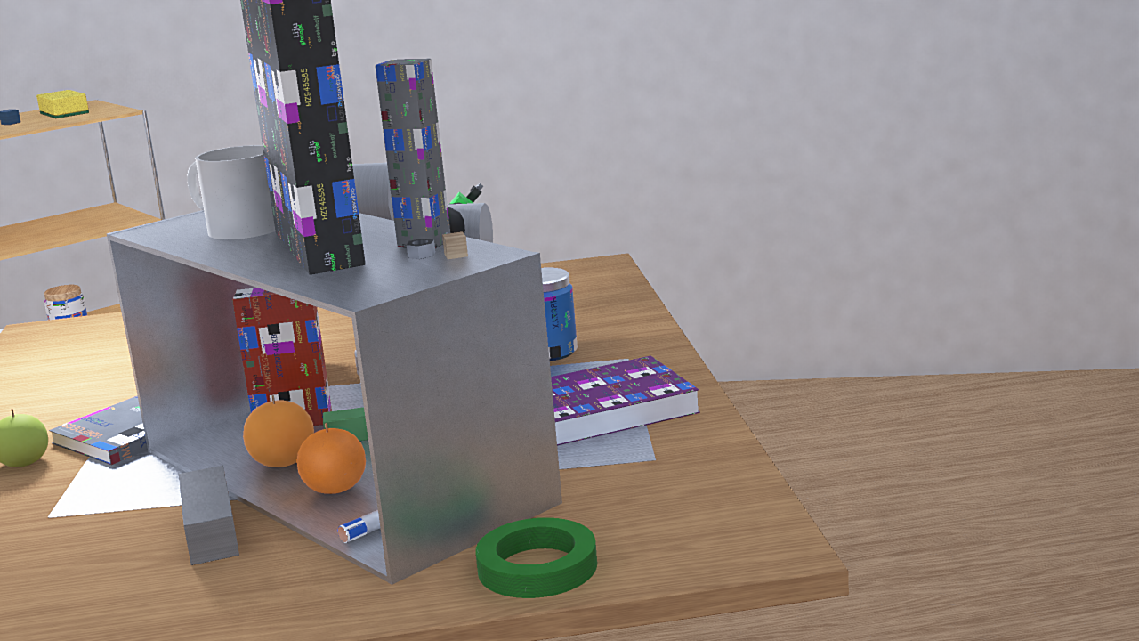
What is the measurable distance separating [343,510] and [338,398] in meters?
0.354

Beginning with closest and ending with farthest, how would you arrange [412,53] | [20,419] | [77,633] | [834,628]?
[77,633] < [20,419] < [834,628] < [412,53]

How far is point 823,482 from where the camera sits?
11.805 ft

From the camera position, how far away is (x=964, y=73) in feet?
12.931

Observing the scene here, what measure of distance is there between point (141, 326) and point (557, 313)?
53.2 centimetres

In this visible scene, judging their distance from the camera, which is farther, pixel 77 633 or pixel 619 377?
pixel 619 377

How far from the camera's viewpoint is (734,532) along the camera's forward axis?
1362 mm

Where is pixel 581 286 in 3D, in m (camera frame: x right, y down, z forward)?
(0.019, -0.054, 2.184)

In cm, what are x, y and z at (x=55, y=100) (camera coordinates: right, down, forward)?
(-104.7, -44.9, 282.2)

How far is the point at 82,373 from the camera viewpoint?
1977mm

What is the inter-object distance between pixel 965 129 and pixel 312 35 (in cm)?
304.1

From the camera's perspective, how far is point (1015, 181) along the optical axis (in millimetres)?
4023

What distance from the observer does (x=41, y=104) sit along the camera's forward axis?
9.471 ft

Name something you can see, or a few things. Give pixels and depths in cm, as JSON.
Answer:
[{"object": "cube", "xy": [455, 245], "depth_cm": 137.0}, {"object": "book", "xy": [618, 398], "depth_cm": 164.0}]

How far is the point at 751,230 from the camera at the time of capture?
13.653 feet

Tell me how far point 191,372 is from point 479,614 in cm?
61.4

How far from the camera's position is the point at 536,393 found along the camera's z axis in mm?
1399

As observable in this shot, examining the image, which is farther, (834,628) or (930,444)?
(930,444)
